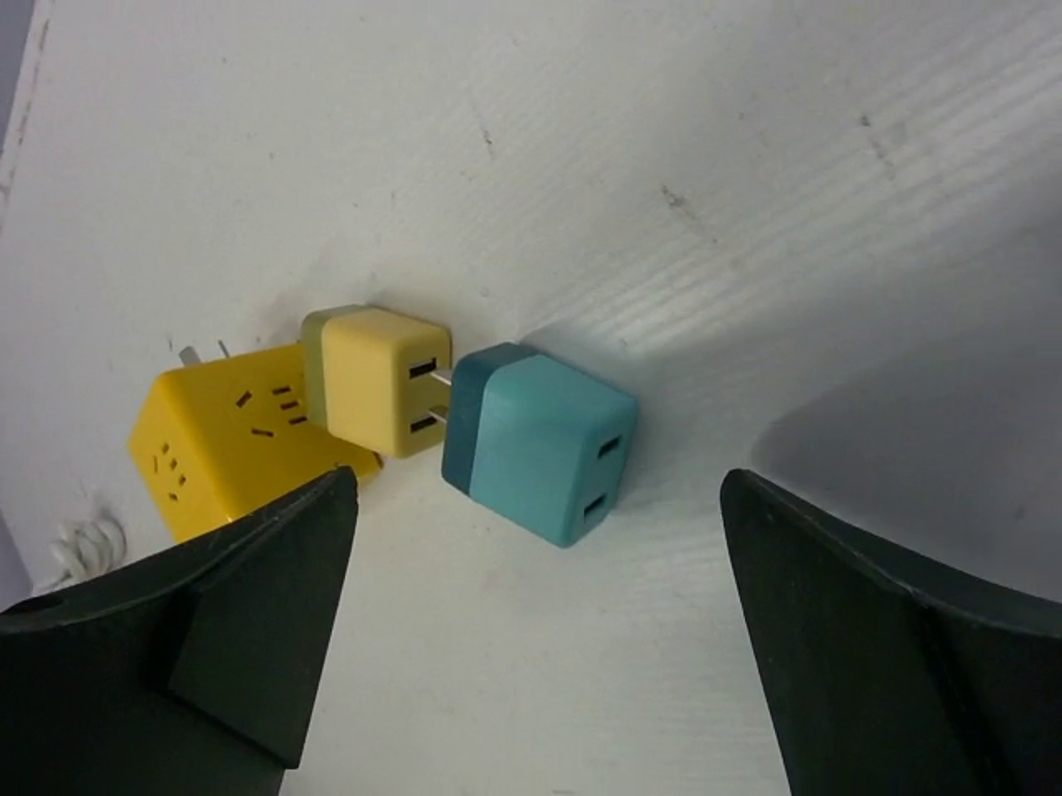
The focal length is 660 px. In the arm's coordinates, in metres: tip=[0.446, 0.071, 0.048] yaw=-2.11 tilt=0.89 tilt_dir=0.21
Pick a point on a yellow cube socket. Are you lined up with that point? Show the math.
Yellow cube socket: at (374, 393)
Where the gripper would land if lowered vertically: (571, 471)
Error right in the image ≈ -0.070 m
Error up in the image ≈ 0.008 m
Image right, in the arm's axes = (cos(yaw), sin(yaw)) = (cos(-2.11), sin(-2.11)) = (-0.513, -0.858)
Image up, in the arm's axes = (-sin(yaw), cos(yaw)) = (0.858, -0.513)
Move = error right · image right + error up · image up = -0.070 · (-0.513, -0.858) + 0.008 · (0.858, -0.513) = (0.043, 0.056) m
Goal = tip + move = (0.446, 0.071) + (0.043, 0.056) = (0.489, 0.127) m
Distance to move = √(0.043² + 0.056²) = 0.071 m
Lined up (within 0.02 m)? 0.071 ≥ 0.02, so no
